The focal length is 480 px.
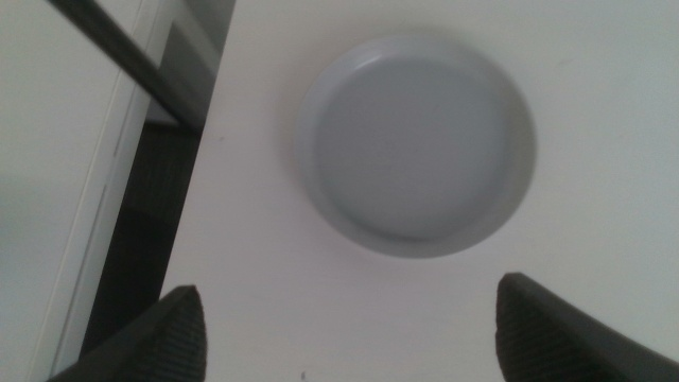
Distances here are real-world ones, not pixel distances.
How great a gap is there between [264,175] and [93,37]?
0.167m

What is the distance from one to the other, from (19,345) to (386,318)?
286 millimetres

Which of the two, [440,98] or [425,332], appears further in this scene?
[440,98]

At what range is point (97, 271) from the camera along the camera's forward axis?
1.368 ft

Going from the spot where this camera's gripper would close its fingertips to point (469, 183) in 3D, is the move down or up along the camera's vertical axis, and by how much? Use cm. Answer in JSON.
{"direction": "up", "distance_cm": 3.8}

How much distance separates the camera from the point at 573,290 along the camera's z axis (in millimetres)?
353

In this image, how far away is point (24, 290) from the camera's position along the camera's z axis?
1.274 ft

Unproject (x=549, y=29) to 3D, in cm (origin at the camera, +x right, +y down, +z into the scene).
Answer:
(18.2, -14.0, 41.8)

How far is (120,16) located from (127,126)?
0.112 m

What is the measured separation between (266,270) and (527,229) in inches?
8.05

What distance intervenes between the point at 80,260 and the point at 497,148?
35.4cm

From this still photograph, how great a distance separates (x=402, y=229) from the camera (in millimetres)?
377

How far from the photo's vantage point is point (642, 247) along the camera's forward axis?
358 millimetres

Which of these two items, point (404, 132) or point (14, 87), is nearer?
point (404, 132)

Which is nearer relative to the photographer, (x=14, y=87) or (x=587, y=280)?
(x=587, y=280)

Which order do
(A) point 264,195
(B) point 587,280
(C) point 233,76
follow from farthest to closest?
(C) point 233,76 > (A) point 264,195 > (B) point 587,280

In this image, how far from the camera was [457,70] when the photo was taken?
0.412m

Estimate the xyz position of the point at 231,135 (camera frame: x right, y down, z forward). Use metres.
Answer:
(-0.093, -0.049, 0.419)

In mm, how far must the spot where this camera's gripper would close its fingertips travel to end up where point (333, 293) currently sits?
256

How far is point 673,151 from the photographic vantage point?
14.85 inches

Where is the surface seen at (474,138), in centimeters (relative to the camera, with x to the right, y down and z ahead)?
(11.1, -4.3, 39.3)

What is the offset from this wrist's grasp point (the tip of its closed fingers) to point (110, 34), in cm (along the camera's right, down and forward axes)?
(-13.7, -12.3, 16.3)

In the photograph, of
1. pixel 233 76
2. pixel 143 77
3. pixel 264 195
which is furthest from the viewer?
pixel 233 76

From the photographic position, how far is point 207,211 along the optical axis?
400mm

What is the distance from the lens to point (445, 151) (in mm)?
393

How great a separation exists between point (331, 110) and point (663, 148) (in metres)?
0.266

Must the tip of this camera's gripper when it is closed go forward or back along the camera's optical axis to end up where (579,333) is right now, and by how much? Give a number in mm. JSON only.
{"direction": "back", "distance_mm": 34}
